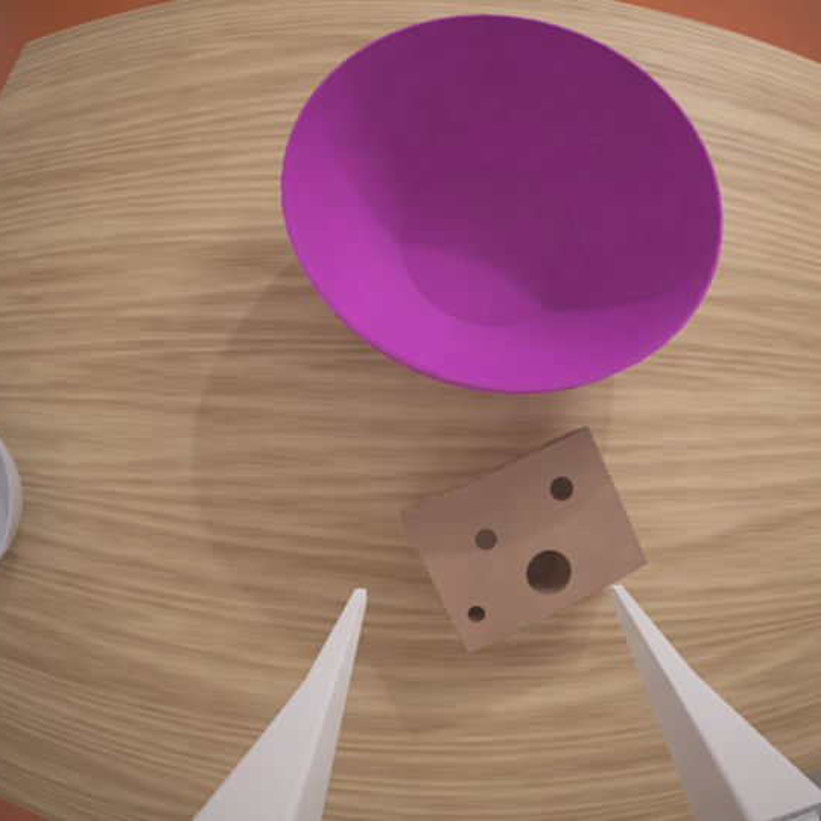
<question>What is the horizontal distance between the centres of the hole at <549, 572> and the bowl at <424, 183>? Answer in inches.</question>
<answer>5.8</answer>
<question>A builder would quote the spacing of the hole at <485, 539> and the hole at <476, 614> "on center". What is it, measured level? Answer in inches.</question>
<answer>1.1</answer>
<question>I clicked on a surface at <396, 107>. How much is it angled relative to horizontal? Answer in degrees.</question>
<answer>59</answer>
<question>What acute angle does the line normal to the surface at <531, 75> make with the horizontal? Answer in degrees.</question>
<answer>25</answer>
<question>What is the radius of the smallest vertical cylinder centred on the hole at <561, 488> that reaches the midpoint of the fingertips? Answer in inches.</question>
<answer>1.7</answer>
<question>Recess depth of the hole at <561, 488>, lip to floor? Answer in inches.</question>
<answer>0.5</answer>
